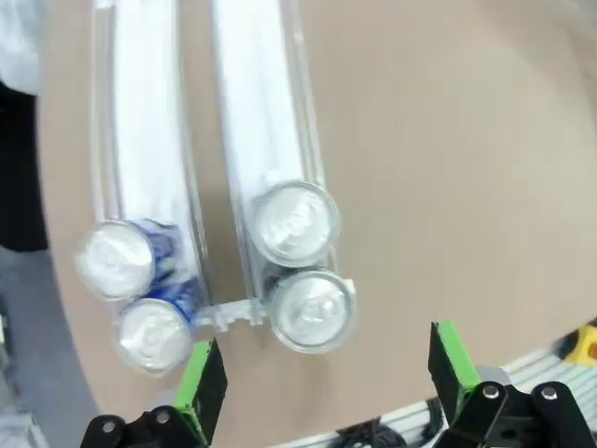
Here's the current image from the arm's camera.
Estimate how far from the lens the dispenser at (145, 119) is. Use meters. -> Estimated at 0.356 meters.
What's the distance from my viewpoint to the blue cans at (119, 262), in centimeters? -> Somewhere near 22.2 centimeters.
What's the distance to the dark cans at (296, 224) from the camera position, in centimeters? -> Roughly 22.8 centimeters.
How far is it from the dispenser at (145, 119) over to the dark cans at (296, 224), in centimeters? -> I'd say 22.7 centimeters.
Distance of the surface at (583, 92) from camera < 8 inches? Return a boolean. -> False
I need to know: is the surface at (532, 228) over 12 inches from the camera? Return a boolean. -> True
